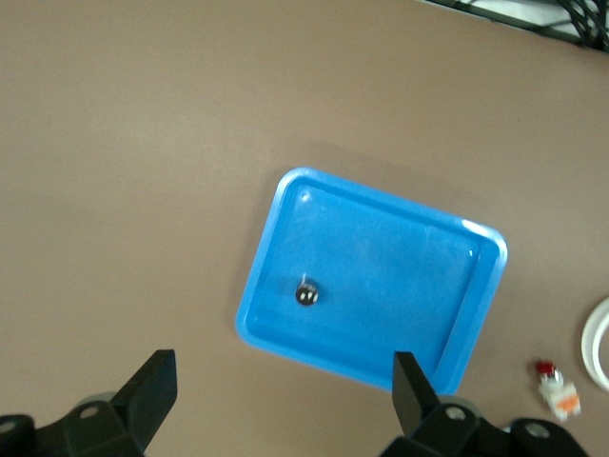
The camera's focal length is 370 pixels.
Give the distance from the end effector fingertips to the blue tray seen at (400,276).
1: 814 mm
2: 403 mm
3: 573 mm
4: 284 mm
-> 2
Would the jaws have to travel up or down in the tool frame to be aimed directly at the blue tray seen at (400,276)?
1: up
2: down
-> 2
